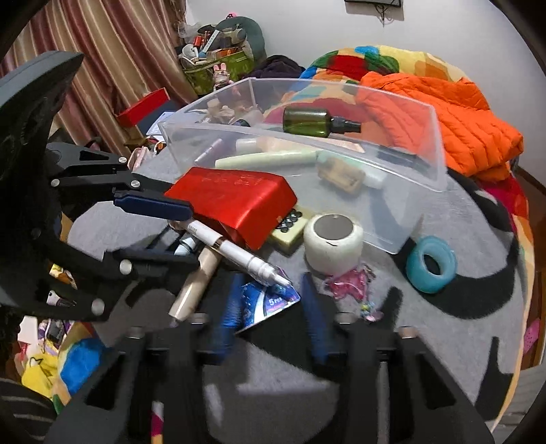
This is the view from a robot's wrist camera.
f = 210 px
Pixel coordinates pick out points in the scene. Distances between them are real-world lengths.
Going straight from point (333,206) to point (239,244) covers 68 millimetres.
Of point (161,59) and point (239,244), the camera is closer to point (239,244).
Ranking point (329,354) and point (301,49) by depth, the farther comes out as point (301,49).
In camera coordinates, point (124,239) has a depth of 189 millimetres.
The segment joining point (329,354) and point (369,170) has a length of 89 millimetres.
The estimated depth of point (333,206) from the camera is 138 millimetres.
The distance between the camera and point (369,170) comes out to 99 millimetres.
